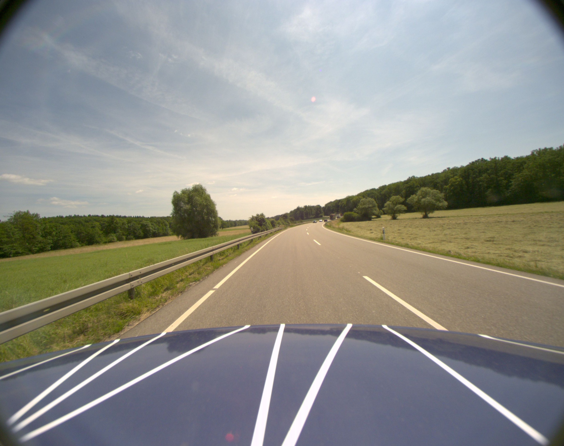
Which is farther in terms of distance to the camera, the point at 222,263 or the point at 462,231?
the point at 462,231

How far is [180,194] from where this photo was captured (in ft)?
174

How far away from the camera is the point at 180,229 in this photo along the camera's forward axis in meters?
54.7

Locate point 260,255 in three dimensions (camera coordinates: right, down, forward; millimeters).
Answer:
(-1151, 1567, 10110)

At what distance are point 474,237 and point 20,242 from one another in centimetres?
12103

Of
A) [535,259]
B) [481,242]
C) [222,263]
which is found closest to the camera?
[222,263]

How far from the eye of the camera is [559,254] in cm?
1158

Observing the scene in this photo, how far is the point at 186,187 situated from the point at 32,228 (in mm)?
69230

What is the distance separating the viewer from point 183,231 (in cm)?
5452

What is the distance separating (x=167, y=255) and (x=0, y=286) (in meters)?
9.37

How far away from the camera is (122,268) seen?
14328mm

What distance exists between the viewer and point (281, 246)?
1394cm

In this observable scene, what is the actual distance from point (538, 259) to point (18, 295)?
1040 inches

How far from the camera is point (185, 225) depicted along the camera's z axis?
5293cm

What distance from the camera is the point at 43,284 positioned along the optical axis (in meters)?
11.1

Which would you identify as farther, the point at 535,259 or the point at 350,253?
the point at 535,259

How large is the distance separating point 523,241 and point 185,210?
192 feet

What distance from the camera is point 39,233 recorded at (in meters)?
75.5

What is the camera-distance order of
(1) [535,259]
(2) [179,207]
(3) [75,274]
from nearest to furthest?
(1) [535,259]
(3) [75,274]
(2) [179,207]

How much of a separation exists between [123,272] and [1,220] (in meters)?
97.8

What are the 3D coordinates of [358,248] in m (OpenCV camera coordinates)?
(4.58, 1.41, 11.96)

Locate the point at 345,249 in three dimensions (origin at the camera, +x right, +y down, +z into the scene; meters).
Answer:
(3.64, 1.44, 11.61)

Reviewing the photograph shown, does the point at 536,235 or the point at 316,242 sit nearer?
the point at 316,242
